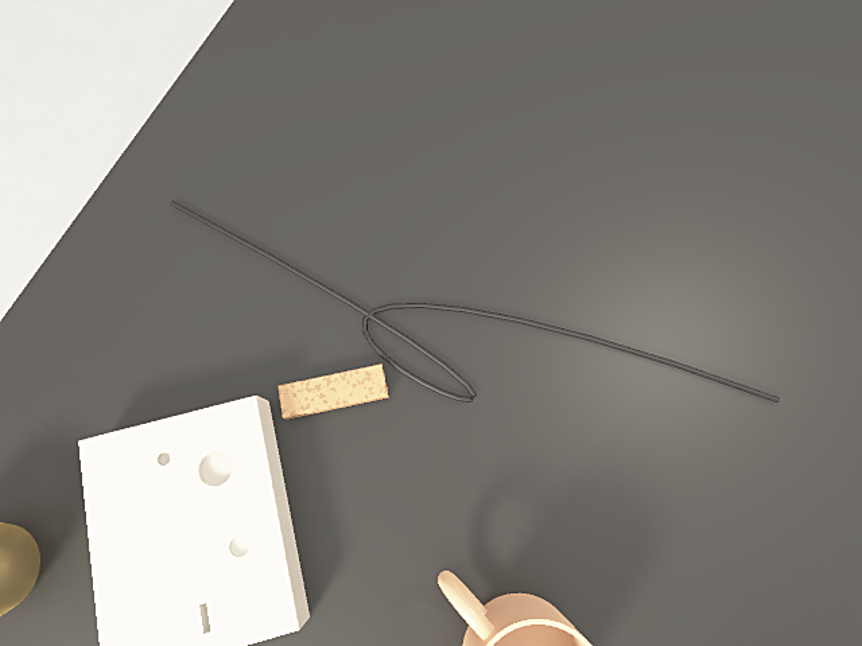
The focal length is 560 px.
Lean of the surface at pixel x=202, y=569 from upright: 90°
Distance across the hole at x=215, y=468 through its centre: 2 cm
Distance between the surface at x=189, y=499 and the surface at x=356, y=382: 13 cm
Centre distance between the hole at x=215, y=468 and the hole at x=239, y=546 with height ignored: 5 cm
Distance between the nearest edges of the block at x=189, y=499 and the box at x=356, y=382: 1 cm
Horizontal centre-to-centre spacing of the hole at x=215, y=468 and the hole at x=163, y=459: 4 cm
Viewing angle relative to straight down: 15°
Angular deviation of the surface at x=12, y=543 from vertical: 5°
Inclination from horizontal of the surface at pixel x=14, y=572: 86°
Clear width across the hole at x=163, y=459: 1 cm
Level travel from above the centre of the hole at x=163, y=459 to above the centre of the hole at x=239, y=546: 8 cm
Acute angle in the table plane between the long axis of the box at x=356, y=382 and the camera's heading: 76°
